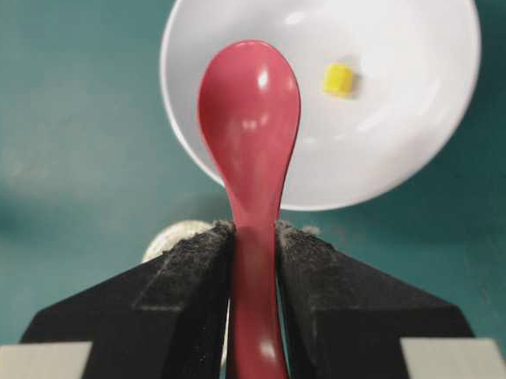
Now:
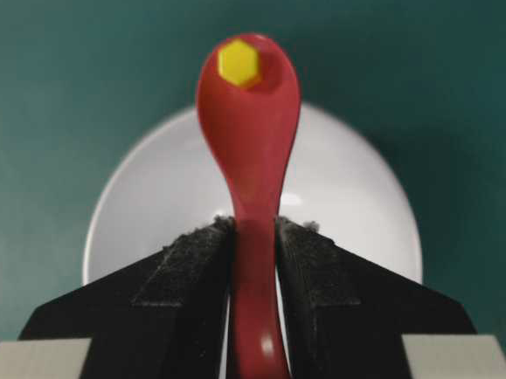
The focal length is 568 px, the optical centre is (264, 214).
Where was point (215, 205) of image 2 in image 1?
[295, 17]
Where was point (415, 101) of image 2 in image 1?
out of view
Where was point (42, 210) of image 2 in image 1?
[131, 22]
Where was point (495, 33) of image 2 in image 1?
out of view
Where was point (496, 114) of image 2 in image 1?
out of view
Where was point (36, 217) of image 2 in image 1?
[125, 28]
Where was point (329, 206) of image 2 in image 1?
[405, 21]
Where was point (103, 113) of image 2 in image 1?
out of view
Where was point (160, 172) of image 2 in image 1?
out of view
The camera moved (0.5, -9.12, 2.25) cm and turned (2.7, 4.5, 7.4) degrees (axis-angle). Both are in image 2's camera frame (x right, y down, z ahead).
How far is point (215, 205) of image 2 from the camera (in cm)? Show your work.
Match in image 1: (295, 17)
Lens distortion: small
Without the rotation = (295, 17) rotated by (-2.7, -4.5, -7.4) degrees = (227, 47)
Disparity in y = 47 - 205 = -158 px
Pixels from centre = 47 - 214 = -167 px
Depth = (focal length * move down - pixels from centre * move ahead) / disparity = (568 * (-9.12) - (-167) * 2.25) / (-158) = (-5180.16 - (-375.75)) / (-158) = -4804.41 / (-158) = 30.4 cm
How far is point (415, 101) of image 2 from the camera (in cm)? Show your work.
Match in image 1: out of view, so can't triangulate
Depth by eye ~ 30.9 cm
